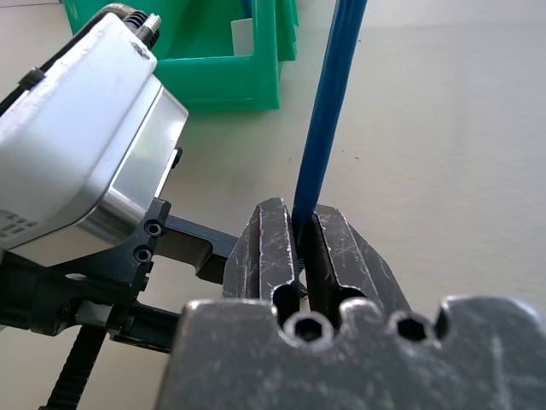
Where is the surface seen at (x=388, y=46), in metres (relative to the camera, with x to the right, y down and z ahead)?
(0.081, -0.106, 0.224)

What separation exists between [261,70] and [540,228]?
15.5 centimetres

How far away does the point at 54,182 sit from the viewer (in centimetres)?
5.8

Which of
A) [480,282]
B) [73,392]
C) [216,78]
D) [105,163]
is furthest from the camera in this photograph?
[216,78]

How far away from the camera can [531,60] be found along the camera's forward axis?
0.191 m

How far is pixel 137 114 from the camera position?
73 mm

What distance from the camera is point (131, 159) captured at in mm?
69

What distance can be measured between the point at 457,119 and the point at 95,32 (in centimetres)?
18.5

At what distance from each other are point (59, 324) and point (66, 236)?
0.184ft

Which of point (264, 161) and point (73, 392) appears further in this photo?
point (264, 161)

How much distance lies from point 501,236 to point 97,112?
16.9 centimetres

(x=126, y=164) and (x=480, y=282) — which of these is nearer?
(x=126, y=164)

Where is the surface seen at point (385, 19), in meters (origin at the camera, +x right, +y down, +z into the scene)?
(0.083, -0.131, 0.236)

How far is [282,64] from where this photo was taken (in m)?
0.237

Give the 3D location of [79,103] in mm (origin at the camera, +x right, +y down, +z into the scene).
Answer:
(-35, -19, 61)

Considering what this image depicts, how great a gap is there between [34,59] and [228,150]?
26.6 centimetres

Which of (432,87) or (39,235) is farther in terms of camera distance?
(432,87)

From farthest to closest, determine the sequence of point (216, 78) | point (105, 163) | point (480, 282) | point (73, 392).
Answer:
1. point (216, 78)
2. point (480, 282)
3. point (73, 392)
4. point (105, 163)

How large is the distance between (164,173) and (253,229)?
0.084 ft

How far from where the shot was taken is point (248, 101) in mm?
196

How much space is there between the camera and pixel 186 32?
0.901 feet

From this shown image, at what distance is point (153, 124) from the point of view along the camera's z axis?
76 millimetres

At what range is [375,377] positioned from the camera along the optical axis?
46mm
